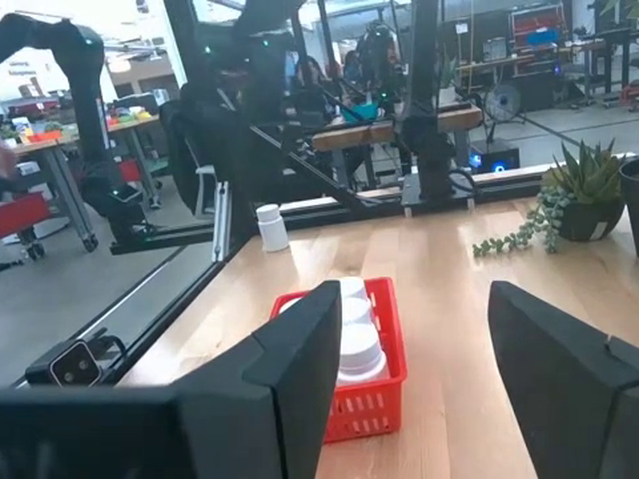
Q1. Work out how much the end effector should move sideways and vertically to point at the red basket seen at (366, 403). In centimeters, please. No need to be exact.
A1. 2 cm left, 14 cm down

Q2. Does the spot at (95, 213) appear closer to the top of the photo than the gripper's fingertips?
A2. yes

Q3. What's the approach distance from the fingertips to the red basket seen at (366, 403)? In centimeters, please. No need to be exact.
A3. about 13 cm

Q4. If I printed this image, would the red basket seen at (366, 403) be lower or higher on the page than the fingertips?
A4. lower

